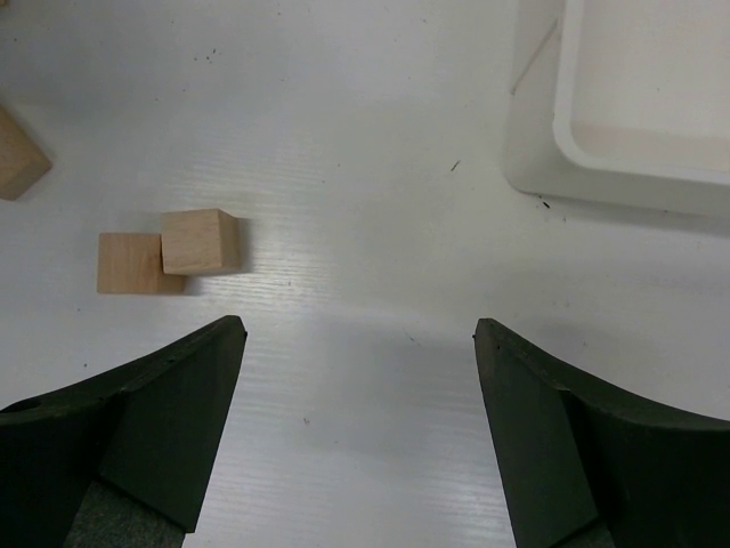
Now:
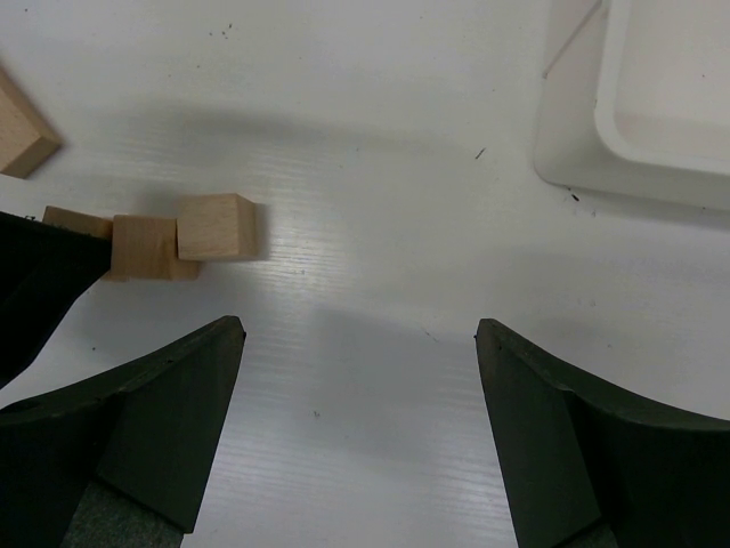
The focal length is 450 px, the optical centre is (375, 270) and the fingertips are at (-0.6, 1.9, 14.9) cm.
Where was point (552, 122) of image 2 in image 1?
[520, 135]
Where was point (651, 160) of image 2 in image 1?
[606, 167]
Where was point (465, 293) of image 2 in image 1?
[447, 300]
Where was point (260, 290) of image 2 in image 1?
[247, 302]
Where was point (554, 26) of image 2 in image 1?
[520, 46]
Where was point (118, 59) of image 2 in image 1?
[106, 85]
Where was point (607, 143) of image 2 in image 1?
[565, 153]
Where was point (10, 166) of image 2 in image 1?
[2, 189]
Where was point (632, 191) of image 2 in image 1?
[597, 197]
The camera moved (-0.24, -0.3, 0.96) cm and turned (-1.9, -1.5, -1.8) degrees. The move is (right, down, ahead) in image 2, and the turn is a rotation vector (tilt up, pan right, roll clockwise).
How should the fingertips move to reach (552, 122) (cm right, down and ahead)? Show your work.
In image 1: (520, 135)
Lens distortion: small
Without the rotation = (520, 135) rotated by (1.9, 1.5, 1.8) degrees = (539, 122)
Shift in x = 539 - 552 = -13 px
Pixels from centre = 539 - 375 = 164 px
Depth = (focal length * move right - pixels from centre * move ahead) / shift = (450 * (-0.24) - 164 * 0.96) / (-13) = (-108 - 157.44) / (-13) = -265.44 / (-13) = 20.4 cm
Right of the camera = (x - centre x) * depth / focal length = (552 - 375) * 20.4 / 450 = 8.0 cm
Down from the camera = (y - centre y) * depth / focal length = (122 - 270) * 20.4 / 450 = -6.7 cm
Offset = (right, down, depth) - fingertips = (8.0, -6.7, 20.4) - (-0.6, 1.9, 14.9) = (8.6, -8.6, 5.5) cm
Between the fingers? no
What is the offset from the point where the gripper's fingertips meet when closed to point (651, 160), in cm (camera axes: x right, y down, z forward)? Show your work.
In image 1: (606, 167)
Lens distortion: small
Without the rotation = (606, 167) rotated by (1.9, 1.5, 1.8) degrees = (626, 157)
Shift in x = 626 - 651 = -25 px
Pixels from centre = 626 - 375 = 251 px
Depth = (focal length * move right - pixels from centre * move ahead) / shift = (450 * (-0.24) - 251 * 0.96) / (-25) = (-108 - 240.96) / (-25) = -348.96 / (-25) = 14.0 cm
Right of the camera = (x - centre x) * depth / focal length = (651 - 375) * 14.0 / 450 = 8.6 cm
Down from the camera = (y - centre y) * depth / focal length = (160 - 270) * 14.0 / 450 = -3.4 cm
Offset = (right, down, depth) - fingertips = (8.6, -3.4, 14.0) - (-0.6, 1.9, 14.9) = (9.2, -5.3, -0.9) cm
Between the fingers? no
